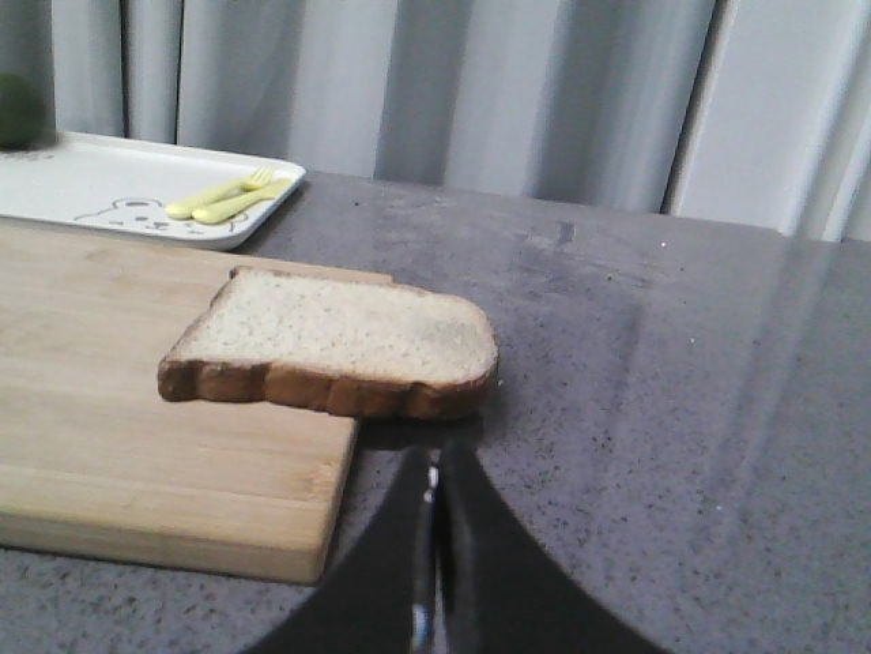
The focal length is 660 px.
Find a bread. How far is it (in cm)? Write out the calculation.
Location: (340, 348)
Endpoints: (185, 331), (496, 359)
Apparent span = √((496 − 185)² + (359 − 331)²) = 312 px
Physical span ≈ 13.6 cm
Distance = focal length × physical span ÷ apparent span = 660 × 13.6 ÷ 312 = 28.8 cm
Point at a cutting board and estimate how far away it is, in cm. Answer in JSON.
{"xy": [119, 473], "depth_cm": 22.6}
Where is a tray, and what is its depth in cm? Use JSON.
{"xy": [91, 183], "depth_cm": 58.2}
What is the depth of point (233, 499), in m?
0.221
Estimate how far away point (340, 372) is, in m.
0.272
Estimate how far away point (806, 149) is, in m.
0.697
